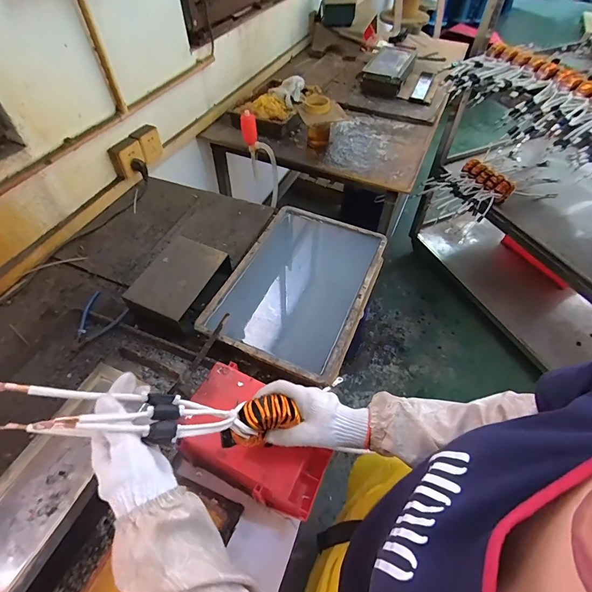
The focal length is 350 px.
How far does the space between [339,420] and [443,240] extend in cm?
161.8

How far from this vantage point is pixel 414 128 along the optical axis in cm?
133.3

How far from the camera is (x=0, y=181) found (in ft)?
2.534

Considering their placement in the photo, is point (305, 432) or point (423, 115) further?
point (423, 115)

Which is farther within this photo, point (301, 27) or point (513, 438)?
point (301, 27)

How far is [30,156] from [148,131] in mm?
365

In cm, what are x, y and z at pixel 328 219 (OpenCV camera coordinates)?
(8.4, -19.8, 90.4)

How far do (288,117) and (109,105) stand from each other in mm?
620

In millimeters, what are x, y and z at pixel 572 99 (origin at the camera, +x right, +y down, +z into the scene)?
(781, -554, 989)

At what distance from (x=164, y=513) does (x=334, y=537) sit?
303 mm

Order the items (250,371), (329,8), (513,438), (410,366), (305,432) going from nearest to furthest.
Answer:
(513,438) < (305,432) < (250,371) < (410,366) < (329,8)

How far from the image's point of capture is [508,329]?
1615 mm

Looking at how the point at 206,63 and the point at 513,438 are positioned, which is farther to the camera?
the point at 206,63

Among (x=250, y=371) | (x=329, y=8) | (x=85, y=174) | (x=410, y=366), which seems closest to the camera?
(x=250, y=371)

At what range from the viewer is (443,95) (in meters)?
1.310

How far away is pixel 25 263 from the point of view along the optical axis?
87.7 centimetres

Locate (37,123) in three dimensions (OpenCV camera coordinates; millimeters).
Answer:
(-598, -399, 812)

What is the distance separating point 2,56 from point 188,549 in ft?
3.121

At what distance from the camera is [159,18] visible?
1035 millimetres

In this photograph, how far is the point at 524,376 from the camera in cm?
148.5

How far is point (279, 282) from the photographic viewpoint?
785mm

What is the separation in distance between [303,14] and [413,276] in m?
1.492

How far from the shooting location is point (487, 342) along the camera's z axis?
1623 mm
